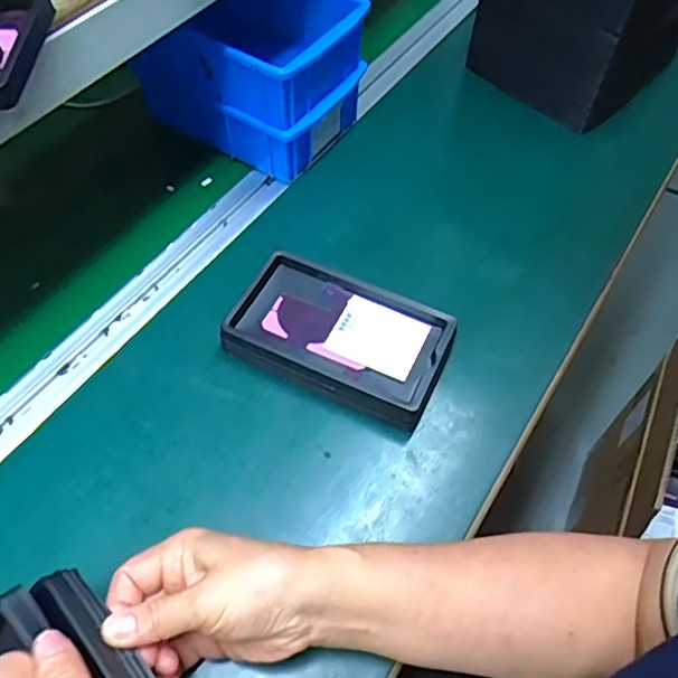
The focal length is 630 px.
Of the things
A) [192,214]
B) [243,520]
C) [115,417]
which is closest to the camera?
[243,520]

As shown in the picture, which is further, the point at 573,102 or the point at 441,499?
the point at 573,102

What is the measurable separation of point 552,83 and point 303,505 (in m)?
0.46

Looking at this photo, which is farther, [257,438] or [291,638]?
[257,438]

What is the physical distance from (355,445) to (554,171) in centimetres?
48.1

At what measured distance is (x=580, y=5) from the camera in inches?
18.50

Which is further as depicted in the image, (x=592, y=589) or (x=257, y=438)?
(x=257, y=438)

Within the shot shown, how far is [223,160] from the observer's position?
2.053 ft

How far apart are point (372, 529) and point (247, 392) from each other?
137 mm

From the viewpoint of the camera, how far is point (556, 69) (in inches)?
23.00

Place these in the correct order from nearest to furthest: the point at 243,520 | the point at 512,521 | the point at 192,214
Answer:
the point at 243,520, the point at 192,214, the point at 512,521

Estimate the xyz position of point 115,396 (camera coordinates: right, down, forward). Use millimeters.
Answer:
(-169, 44, 480)

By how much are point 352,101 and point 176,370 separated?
31.4cm

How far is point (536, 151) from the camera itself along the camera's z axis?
29.48 inches

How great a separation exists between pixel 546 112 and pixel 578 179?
13.6 centimetres

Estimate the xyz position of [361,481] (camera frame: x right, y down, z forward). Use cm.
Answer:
(1.6, 10.0, 44.3)

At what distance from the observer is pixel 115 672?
0.32m

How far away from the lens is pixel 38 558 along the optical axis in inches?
16.08

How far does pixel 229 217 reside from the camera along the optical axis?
1.937 feet

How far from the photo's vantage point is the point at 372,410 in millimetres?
457

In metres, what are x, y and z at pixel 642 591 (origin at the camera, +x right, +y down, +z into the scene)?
(0.172, 0.143, 0.359)

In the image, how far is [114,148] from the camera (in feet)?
2.50

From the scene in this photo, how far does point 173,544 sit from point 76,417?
0.16 m
